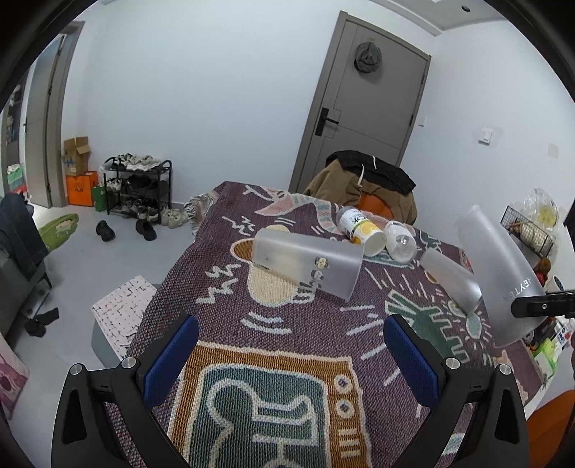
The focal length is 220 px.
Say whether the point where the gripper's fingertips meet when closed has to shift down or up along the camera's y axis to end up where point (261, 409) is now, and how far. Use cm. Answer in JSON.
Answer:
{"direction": "down", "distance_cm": 10.8}

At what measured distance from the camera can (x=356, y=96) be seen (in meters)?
1.357

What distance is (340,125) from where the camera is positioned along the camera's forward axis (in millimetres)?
1498

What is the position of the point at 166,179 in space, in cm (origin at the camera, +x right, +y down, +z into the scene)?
(-102.6, -58.7, 157.2)

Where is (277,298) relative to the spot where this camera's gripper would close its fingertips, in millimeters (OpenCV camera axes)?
(-16, 29, 157)

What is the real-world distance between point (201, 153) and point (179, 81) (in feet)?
2.150

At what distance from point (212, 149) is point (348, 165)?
1.080 meters

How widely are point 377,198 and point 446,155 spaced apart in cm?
68.0

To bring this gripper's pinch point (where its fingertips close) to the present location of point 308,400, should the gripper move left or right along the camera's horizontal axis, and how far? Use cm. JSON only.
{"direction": "right", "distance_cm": 1.9}

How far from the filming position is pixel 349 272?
10.66 inches

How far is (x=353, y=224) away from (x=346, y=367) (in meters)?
0.311

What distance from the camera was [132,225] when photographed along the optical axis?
1499 millimetres

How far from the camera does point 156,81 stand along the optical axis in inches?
44.06

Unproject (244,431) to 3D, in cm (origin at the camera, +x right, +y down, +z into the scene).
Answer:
(-3.8, 15.4, 13.9)

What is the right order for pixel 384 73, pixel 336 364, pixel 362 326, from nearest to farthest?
1. pixel 336 364
2. pixel 362 326
3. pixel 384 73

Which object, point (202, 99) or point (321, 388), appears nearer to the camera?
point (321, 388)

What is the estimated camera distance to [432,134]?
1.234 meters

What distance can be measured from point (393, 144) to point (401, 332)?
1951 mm

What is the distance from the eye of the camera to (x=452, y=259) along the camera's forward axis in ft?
1.880

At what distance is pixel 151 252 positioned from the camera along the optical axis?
52.38 inches

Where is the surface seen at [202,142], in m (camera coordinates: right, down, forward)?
(-0.681, -0.841, 1.484)

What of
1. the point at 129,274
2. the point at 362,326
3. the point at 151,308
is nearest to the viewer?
the point at 151,308

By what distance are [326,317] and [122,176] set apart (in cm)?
198.1

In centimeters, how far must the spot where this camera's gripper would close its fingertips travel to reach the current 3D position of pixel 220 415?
12.5

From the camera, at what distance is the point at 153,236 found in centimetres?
143.3

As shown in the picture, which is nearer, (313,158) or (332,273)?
(332,273)
